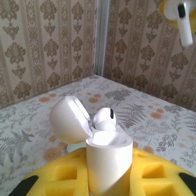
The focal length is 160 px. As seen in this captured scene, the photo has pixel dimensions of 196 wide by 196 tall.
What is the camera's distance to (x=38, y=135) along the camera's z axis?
0.43 metres

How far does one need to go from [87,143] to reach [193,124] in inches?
22.20

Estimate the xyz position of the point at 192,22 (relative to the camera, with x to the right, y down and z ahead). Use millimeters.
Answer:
(63, -51, 103)

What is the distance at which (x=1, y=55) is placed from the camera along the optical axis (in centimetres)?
51.1

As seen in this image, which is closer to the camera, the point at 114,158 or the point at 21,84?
the point at 114,158

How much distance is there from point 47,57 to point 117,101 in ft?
1.08

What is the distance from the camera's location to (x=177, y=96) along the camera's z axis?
0.68 m

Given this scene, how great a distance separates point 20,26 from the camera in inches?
20.53

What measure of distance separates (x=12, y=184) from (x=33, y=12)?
0.51 metres

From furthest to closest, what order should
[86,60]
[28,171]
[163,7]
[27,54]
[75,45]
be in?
[86,60], [75,45], [27,54], [28,171], [163,7]

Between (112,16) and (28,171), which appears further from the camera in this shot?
(112,16)

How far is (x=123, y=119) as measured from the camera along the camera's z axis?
20.63 inches

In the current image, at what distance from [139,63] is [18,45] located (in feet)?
1.65

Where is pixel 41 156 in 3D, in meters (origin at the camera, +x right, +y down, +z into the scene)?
(-0.133, 0.138, 0.376)

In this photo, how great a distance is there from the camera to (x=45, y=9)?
0.56m

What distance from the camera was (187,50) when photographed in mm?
592

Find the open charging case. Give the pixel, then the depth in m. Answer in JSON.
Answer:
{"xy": [108, 161], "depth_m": 0.062}

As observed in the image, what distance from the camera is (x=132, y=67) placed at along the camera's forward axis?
773 millimetres
